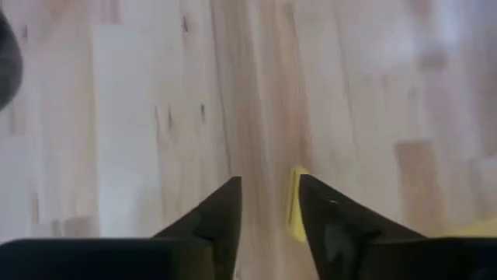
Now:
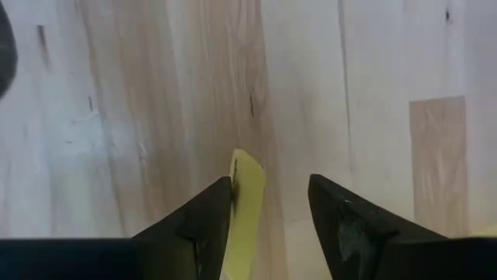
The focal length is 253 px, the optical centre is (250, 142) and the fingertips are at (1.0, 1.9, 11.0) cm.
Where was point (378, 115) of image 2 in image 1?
[375, 152]
